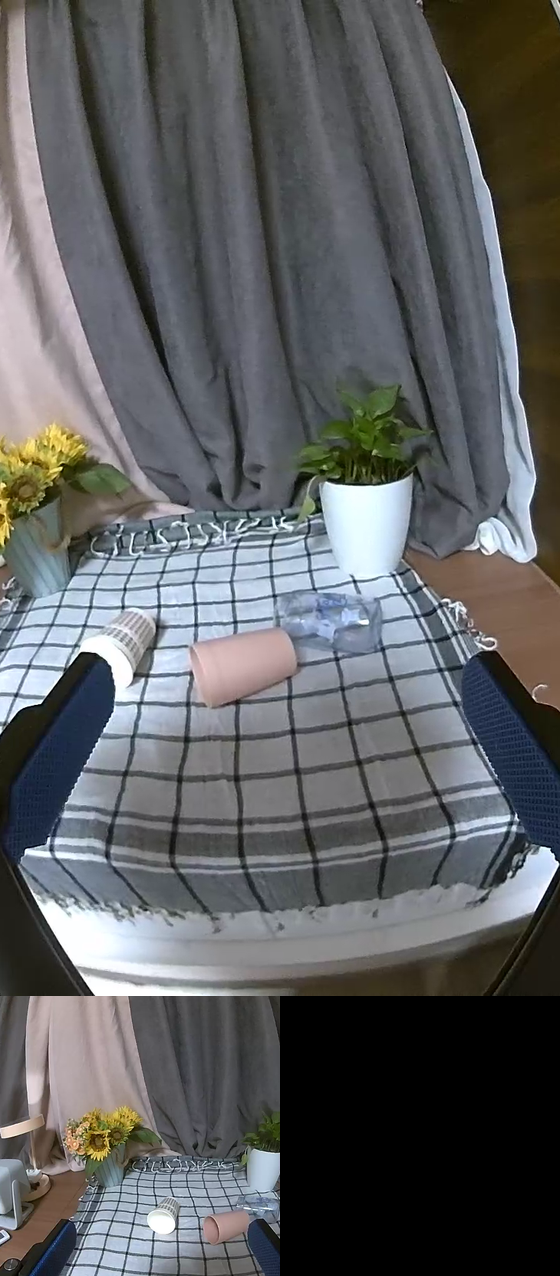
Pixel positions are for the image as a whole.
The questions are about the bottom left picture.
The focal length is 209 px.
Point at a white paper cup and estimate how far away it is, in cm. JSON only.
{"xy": [163, 1215], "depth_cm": 49.7}
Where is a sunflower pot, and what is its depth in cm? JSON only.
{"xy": [110, 1170], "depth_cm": 71.0}
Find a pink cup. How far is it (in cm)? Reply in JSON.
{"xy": [226, 1227], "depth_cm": 44.7}
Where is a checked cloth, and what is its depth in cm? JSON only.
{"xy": [165, 1274], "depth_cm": 39.7}
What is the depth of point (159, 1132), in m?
0.876
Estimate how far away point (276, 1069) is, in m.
0.599
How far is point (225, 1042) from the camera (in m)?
0.600
